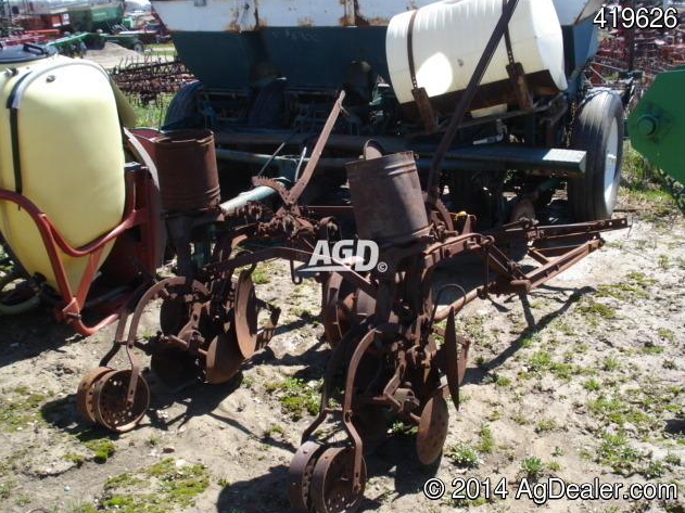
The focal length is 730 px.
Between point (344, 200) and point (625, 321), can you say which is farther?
point (344, 200)

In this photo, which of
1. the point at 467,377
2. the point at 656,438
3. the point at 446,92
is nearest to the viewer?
the point at 656,438

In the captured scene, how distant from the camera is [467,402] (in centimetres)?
414

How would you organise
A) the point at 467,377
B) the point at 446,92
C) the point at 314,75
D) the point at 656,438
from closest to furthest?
1. the point at 656,438
2. the point at 467,377
3. the point at 446,92
4. the point at 314,75

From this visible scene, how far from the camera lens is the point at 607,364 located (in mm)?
4455

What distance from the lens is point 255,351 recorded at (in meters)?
4.62

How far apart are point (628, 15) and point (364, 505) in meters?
9.10

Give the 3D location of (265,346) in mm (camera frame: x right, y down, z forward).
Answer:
(-492, 575, 4688)

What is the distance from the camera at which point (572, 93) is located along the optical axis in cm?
690

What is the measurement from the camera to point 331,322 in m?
4.07

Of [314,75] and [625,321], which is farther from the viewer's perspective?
[314,75]

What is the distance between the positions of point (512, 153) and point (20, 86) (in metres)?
3.68

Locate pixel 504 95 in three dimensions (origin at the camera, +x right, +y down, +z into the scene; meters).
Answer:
(1.23, -1.22, 5.60)

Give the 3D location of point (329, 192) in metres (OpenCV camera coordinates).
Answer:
(-0.14, -0.69, 7.90)

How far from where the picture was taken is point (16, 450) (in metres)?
3.78

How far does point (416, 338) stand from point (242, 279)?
1.22m

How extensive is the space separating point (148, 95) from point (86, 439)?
11151 mm

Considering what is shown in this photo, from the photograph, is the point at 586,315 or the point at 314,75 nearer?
the point at 586,315

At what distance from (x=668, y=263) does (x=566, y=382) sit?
85.5 inches

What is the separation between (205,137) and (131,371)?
1458mm

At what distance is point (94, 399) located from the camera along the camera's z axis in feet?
12.4

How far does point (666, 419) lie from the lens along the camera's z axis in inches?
153

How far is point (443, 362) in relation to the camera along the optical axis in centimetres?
370
